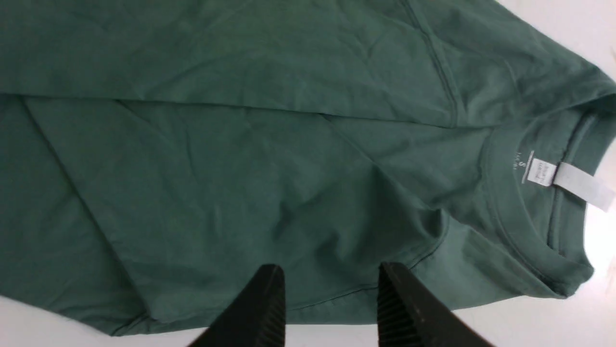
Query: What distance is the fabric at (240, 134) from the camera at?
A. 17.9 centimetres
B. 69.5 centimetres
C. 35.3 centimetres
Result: C
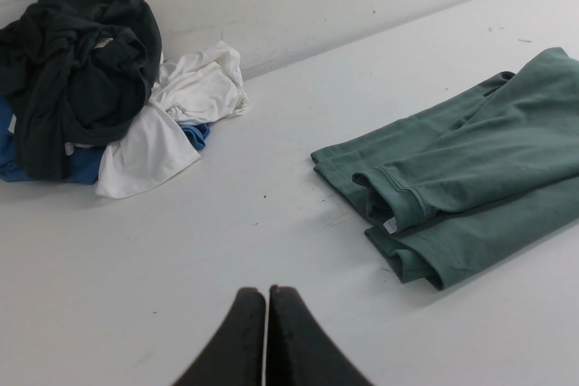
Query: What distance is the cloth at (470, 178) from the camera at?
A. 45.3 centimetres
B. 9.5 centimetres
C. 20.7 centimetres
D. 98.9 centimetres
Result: A
